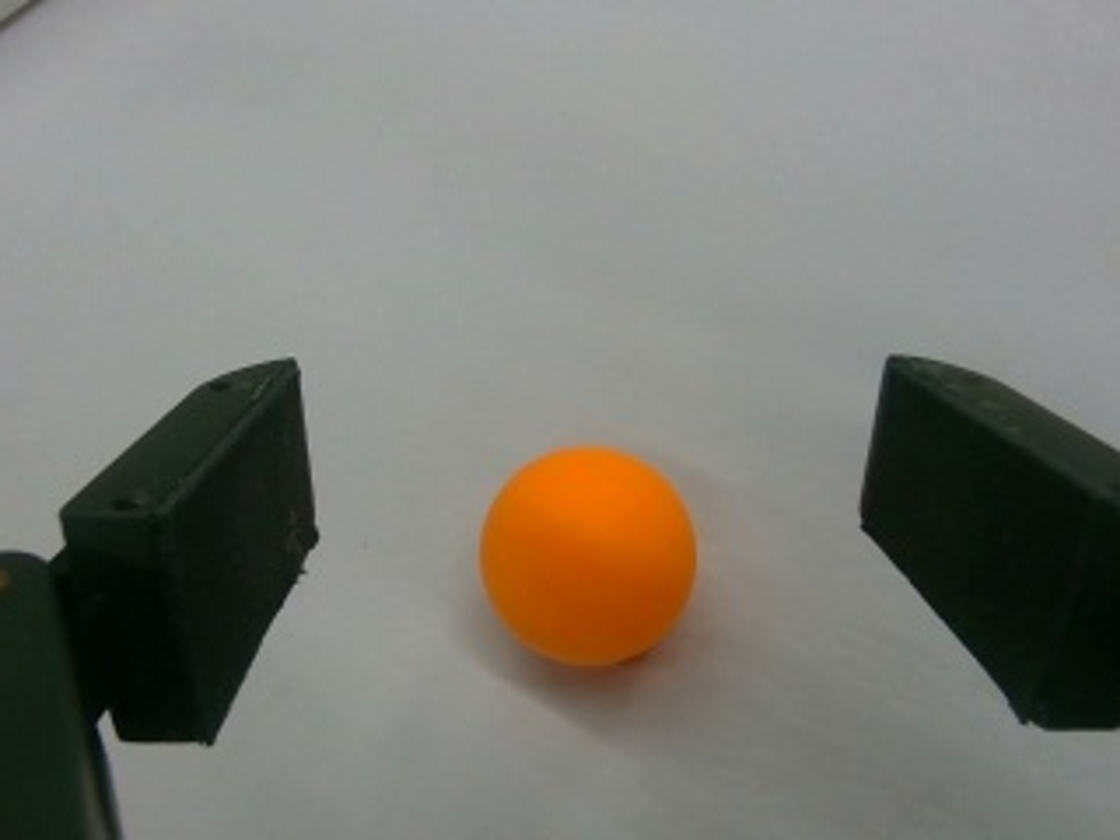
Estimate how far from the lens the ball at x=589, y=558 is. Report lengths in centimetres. 13.2
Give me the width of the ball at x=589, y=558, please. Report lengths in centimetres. 3.9
